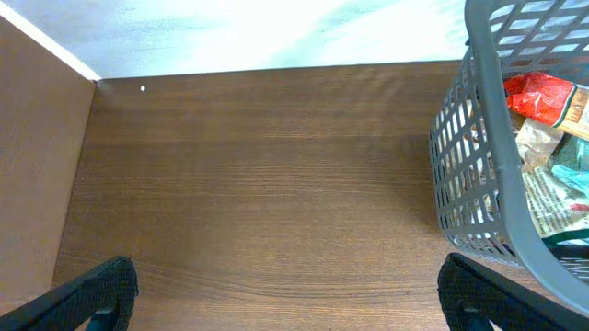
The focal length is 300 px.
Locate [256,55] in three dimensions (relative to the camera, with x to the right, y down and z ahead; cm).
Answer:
(-7.2, -20.5, 55.3)

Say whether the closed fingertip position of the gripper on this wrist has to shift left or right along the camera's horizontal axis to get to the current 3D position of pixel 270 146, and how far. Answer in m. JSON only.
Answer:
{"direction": "left", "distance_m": 0.044}

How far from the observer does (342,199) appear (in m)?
0.503

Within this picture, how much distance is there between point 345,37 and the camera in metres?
0.500

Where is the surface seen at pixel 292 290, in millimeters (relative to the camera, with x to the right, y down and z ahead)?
(-5, 196, 470)

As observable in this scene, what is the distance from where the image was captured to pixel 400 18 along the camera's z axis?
458 mm

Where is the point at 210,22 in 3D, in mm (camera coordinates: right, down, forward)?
(-135, -228, 472)

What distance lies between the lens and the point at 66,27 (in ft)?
1.600

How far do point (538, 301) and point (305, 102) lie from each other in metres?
0.519

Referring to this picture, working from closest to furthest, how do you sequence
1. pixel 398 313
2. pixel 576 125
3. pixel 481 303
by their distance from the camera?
pixel 481 303 → pixel 576 125 → pixel 398 313

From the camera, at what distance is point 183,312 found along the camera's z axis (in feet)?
1.569

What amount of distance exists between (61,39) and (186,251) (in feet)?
1.410

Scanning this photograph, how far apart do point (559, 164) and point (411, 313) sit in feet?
0.934

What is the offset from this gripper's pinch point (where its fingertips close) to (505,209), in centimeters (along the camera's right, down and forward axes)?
(14.9, -0.3, 11.3)

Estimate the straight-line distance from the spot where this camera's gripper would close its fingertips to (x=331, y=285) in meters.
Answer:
0.405

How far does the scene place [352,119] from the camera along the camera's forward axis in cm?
54.2

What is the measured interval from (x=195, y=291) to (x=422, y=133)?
467 mm

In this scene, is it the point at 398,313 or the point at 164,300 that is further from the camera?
the point at 164,300

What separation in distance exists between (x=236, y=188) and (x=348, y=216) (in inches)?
7.86

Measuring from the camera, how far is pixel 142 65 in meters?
0.587

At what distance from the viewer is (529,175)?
40.3 cm

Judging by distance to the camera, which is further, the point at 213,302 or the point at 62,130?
the point at 62,130

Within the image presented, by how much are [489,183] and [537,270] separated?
82 millimetres

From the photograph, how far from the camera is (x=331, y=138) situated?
535 millimetres

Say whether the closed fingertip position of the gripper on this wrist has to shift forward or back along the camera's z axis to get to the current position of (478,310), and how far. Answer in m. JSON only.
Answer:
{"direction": "back", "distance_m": 0.018}

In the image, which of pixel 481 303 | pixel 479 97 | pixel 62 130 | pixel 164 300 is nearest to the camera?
pixel 481 303

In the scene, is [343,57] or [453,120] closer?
[453,120]
